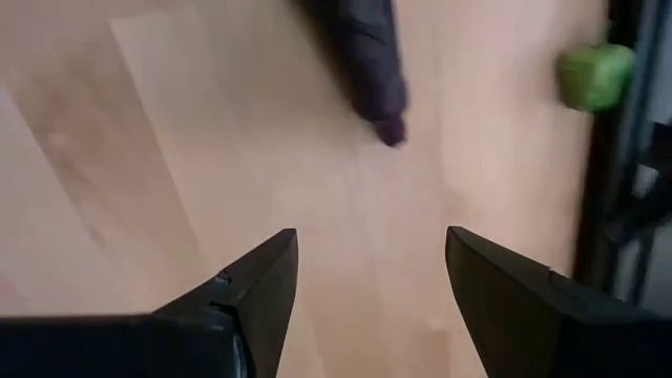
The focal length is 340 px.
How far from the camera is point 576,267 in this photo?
0.249 metres

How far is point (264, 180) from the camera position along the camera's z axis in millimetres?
176

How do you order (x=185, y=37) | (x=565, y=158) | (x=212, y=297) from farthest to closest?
(x=565, y=158) → (x=185, y=37) → (x=212, y=297)

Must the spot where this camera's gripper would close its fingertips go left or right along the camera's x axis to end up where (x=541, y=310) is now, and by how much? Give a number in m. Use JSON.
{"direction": "right", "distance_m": 0.027}

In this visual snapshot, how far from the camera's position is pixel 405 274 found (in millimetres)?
219

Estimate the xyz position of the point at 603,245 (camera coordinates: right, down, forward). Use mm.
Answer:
(180, 37, 224)

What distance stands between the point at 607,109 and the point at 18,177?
12.08 inches

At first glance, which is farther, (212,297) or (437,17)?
(437,17)

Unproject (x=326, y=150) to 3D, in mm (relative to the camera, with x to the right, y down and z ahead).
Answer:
(-4, -20, 177)

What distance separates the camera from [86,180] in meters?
0.158

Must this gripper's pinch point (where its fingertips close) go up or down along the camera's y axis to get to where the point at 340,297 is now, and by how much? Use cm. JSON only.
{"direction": "down", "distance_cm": 5.0}

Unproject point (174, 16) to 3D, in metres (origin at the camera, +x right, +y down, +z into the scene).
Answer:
(-0.067, -0.073, 0.142)

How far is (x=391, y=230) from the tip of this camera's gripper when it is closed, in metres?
0.098

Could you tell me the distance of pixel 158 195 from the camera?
0.551 ft

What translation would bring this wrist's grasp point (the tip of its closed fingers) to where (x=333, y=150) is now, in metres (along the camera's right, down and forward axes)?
(-0.011, -0.039, 0.069)

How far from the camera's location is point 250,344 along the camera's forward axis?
0.068m

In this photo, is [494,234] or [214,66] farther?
[494,234]

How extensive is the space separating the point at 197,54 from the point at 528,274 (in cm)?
14.9

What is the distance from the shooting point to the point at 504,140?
0.197 metres

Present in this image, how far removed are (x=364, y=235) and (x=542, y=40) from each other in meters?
0.143

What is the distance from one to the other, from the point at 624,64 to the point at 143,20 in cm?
22.4

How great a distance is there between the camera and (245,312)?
6.5cm

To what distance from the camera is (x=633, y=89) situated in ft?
0.592

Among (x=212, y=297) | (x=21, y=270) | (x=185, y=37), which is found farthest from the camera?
(x=21, y=270)

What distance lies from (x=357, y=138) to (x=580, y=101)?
0.395 ft

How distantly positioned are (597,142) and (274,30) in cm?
20.1

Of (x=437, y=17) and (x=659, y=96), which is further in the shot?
(x=659, y=96)
